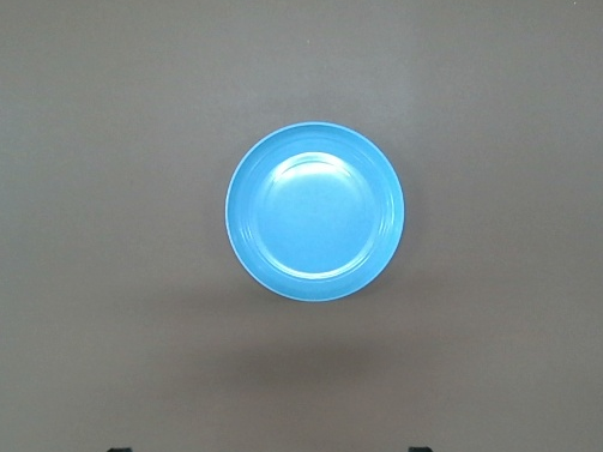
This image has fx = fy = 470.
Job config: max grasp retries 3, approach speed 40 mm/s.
**Quick one: is the blue plate at (315, 210) under 49 cm wide?**
Yes.

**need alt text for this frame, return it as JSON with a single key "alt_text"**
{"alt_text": "Top-down view of a round blue dish on a plain grey-brown surface"}

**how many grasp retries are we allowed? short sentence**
Up to 3 grasp retries are allowed.

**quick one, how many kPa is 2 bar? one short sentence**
2 bar is 200 kPa.

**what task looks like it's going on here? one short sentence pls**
It looks like the robot is getting ready to pick up a round blue dish from a plain surface.

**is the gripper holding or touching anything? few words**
Nothing, as far as visible

